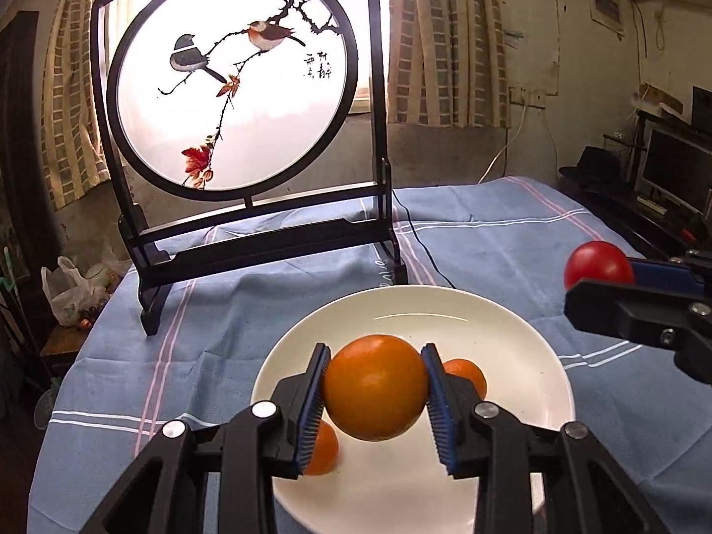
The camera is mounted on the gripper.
Operator: Jaw opening for the large round orange at pixel [376, 386]? Report lengths in centimeters. Answer in a sentence.
Robot: The physical width of the large round orange at pixel [376, 386] comes out to 3.5 cm.
Operator: Is the large round orange at pixel [376, 386] farther from the camera than the white ceramic plate at pixel [503, 343], or is it the other way around? Answer in a sentence.
Robot: For the large round orange at pixel [376, 386] versus the white ceramic plate at pixel [503, 343], the deeper object is the white ceramic plate.
